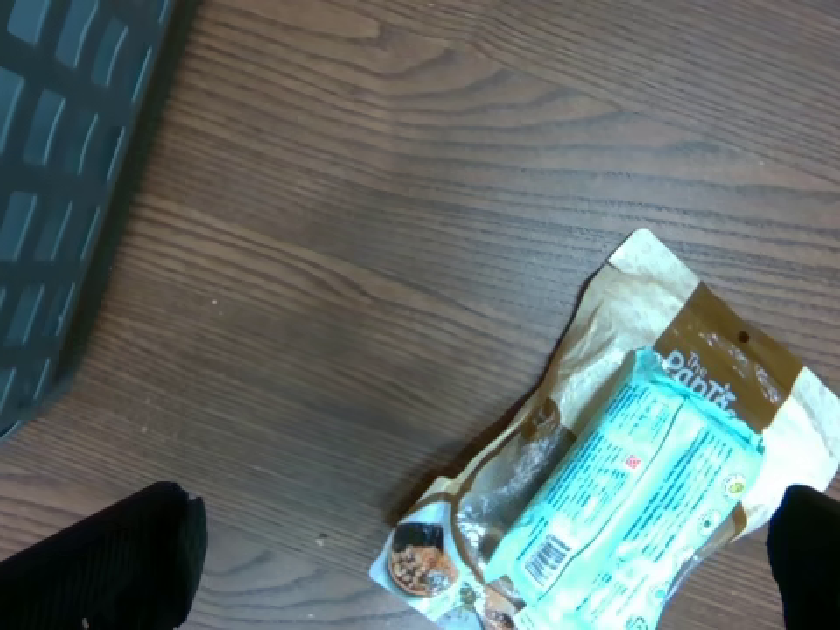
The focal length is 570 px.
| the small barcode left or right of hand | right |
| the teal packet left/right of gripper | right |
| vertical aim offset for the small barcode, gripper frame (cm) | down by 14 |
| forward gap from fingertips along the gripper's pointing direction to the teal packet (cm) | 12 |
